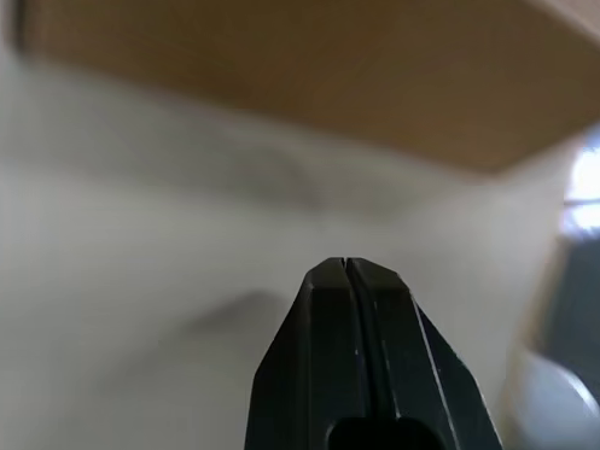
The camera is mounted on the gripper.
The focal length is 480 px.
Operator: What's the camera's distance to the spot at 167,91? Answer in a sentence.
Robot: The distance between the lens and the spot at 167,91 is 4.2 inches.
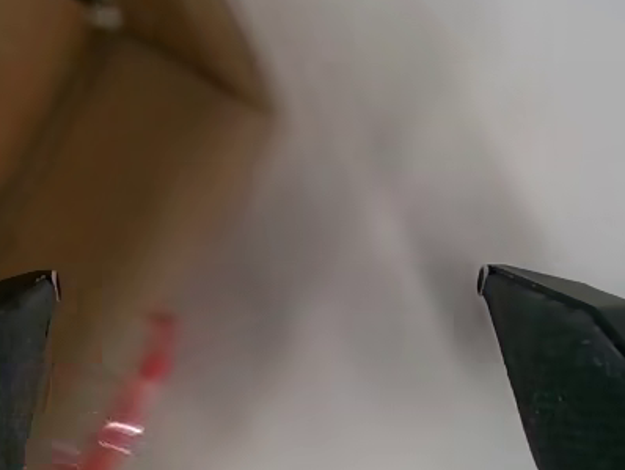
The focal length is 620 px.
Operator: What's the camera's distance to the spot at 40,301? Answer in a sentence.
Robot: The distance between the lens and the spot at 40,301 is 3.5 inches.
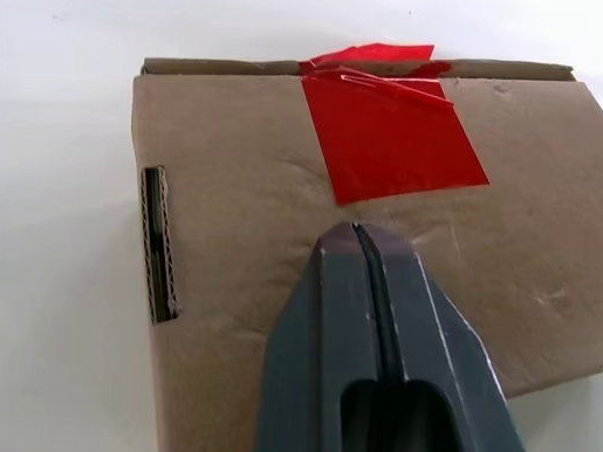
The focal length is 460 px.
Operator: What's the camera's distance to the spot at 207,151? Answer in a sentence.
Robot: The distance between the lens and the spot at 207,151 is 4.4 inches.
